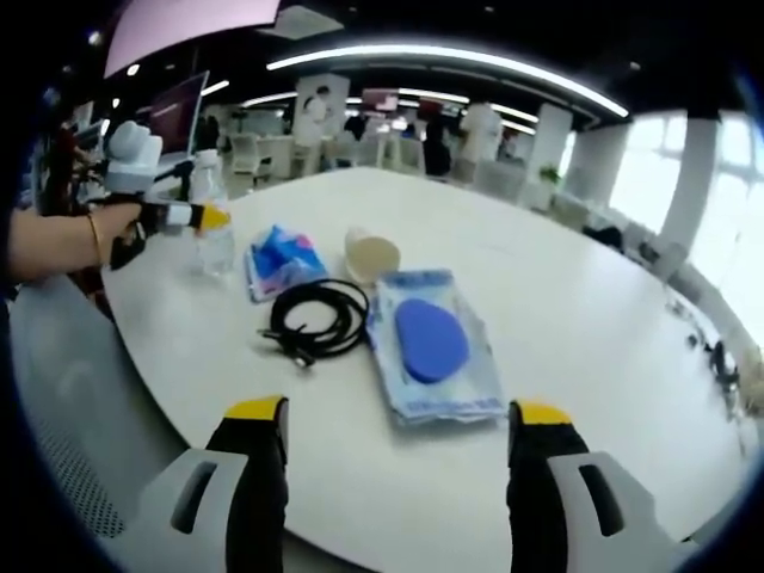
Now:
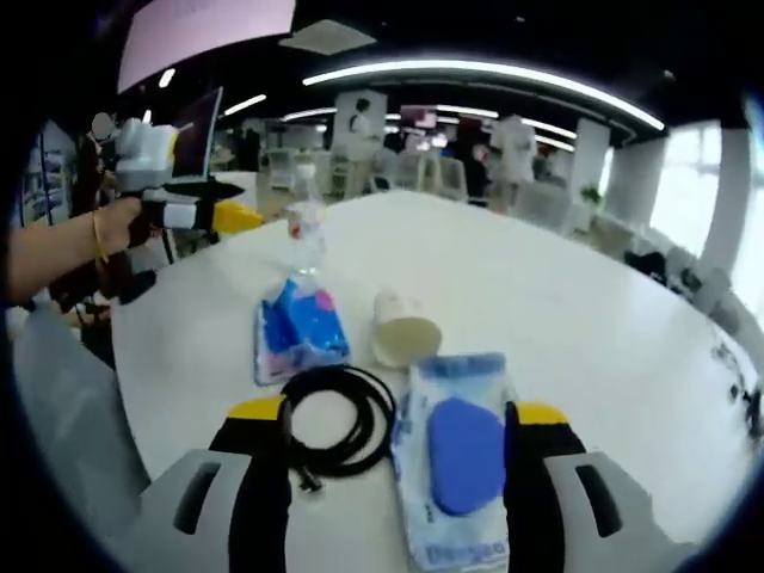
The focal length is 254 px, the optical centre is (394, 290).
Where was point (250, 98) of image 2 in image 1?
[213, 84]
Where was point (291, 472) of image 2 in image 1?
[286, 360]
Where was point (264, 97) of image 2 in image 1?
[227, 83]
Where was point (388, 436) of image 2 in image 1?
[364, 324]
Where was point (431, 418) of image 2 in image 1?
[397, 312]
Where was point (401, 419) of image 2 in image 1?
[373, 312]
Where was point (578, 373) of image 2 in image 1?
[522, 296]
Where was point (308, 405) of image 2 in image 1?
[296, 310]
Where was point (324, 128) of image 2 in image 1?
[282, 113]
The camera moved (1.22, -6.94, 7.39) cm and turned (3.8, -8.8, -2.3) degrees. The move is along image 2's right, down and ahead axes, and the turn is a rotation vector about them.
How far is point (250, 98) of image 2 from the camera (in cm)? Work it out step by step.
Match in image 1: (213, 84)
Lens distortion: too large to triangulate
Depth ≈ 365.7 cm
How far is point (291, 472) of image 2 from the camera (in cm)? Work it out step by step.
Match in image 1: (286, 360)
Lens distortion: too large to triangulate
Depth ≈ 15.3 cm
